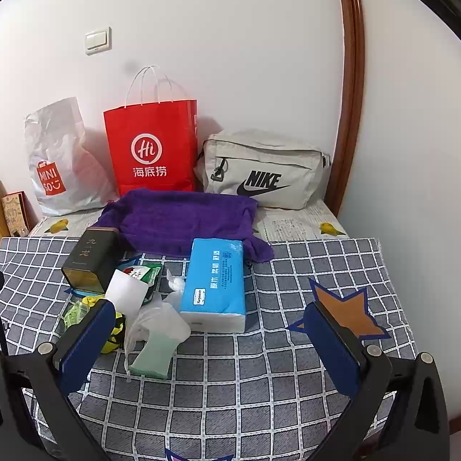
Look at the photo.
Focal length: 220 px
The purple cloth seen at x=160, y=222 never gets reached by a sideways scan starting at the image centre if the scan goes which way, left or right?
Right.
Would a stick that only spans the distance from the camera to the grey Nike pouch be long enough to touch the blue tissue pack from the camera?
Yes.
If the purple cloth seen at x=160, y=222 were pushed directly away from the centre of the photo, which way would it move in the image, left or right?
Left.
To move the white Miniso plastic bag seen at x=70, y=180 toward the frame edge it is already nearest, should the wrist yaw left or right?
Right.
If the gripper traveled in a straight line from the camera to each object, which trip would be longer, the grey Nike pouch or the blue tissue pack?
The grey Nike pouch.
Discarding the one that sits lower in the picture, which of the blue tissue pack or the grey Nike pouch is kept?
The grey Nike pouch.
